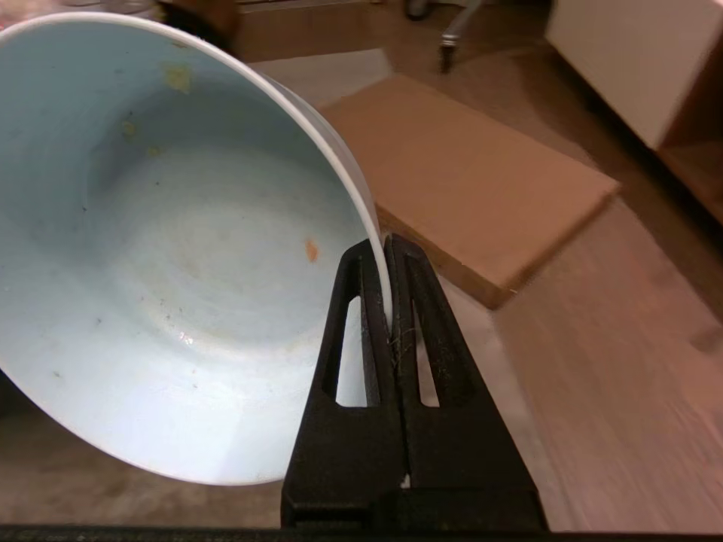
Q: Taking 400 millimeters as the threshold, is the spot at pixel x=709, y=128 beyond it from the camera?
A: Yes
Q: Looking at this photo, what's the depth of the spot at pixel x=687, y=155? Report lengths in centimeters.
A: 108.4 centimeters
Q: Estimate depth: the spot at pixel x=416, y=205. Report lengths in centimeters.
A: 105.0 centimeters
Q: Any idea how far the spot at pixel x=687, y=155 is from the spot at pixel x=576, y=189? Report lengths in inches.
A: 9.9 inches
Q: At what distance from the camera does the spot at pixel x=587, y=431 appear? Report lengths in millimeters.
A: 814 millimeters
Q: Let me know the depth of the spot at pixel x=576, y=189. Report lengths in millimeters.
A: 1087 millimeters
